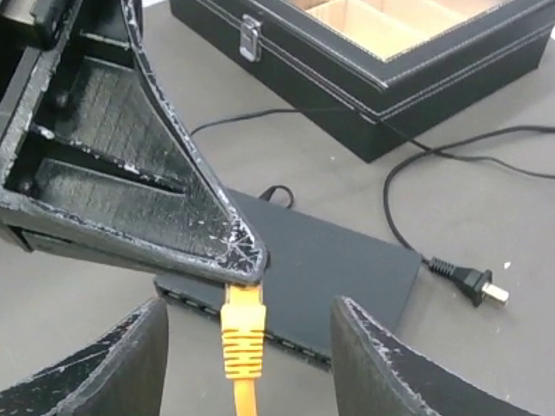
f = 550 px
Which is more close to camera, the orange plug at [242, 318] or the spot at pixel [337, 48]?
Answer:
orange plug at [242, 318]
